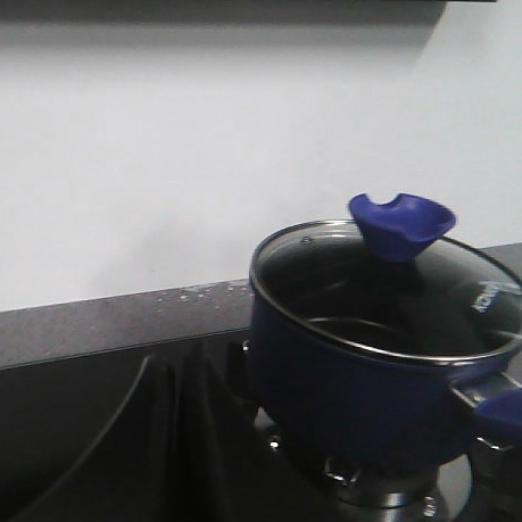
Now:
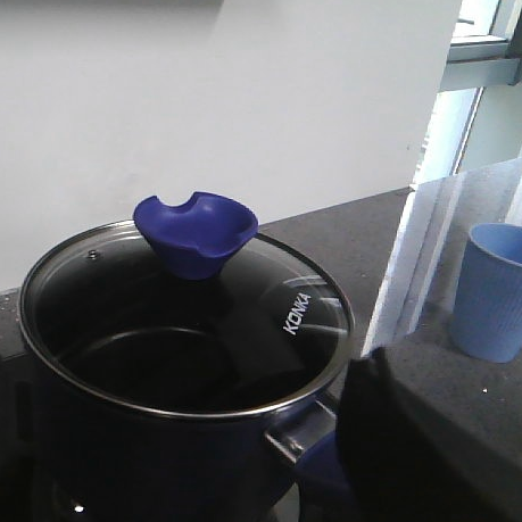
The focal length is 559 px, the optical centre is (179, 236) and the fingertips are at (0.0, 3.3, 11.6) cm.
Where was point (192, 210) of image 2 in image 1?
[397, 207]
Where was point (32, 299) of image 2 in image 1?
[260, 265]
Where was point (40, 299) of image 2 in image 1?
[265, 266]
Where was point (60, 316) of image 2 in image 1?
[282, 279]
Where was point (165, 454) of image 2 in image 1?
[362, 386]
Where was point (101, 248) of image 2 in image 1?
[314, 236]
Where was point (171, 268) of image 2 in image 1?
[376, 251]
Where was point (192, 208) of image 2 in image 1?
[396, 206]
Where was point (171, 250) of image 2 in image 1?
[379, 233]
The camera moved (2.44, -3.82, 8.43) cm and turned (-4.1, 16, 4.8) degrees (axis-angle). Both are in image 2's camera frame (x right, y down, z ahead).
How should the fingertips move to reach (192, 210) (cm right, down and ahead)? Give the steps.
In image 1: (397, 207)
Lens distortion: small
Corrected for the turn = (397, 207) rotated by (4.1, -16, -4.8) degrees = (227, 159)
Parallax in y = 159 - 210 = -51 px
Pixels from centre = 159 - 236 = -77 px
Depth = (focal length * move down - pixels from centre * move ahead) / parallax = (559 * (-3.82) - (-77) * 8.43) / (-51) = (-2135.38 - (-649.11)) / (-51) = -1486.27 / (-51) = 29.1 cm
Right of the camera = (x - centre x) * depth / focal length = (192 - 179) * 29.1 / 559 = 0.7 cm
Down from the camera = (y - centre y) * depth / focal length = (210 - 236) * 29.1 / 559 = -1.4 cm
From the fingertips = (right, down, depth) - fingertips = (0.7, -1.4, 29.1) - (0.0, 3.3, 11.6) = (0.7, -4.7, 17.5) cm
Would closing now pinch that exact spot? no
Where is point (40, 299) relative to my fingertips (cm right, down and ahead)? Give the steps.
In image 1: (265, 266)
Lens distortion: small
Corrected for the turn = (265, 266) rotated by (4.1, -16, -4.8) degrees = (108, 225)
Parallax in y = 225 - 299 = -74 px
Pixels from centre = 225 - 236 = -11 px
Depth = (focal length * move down - pixels from centre * move ahead) / parallax = (559 * (-3.82) - (-11) * 8.43) / (-74) = (-2135.38 - (-92.73)) / (-74) = -2042.65 / (-74) = 27.6 cm
Right of the camera = (x - centre x) * depth / focal length = (40 - 179) * 27.6 / 559 = -6.9 cm
Down from the camera = (y - centre y) * depth / focal length = (299 - 236) * 27.6 / 559 = 3.1 cm
From the fingertips = (right, down, depth) - fingertips = (-6.9, 3.1, 27.6) - (0.0, 3.3, 11.6) = (-6.9, -0.2, 16.0) cm
Would closing now pinch that exact spot? no
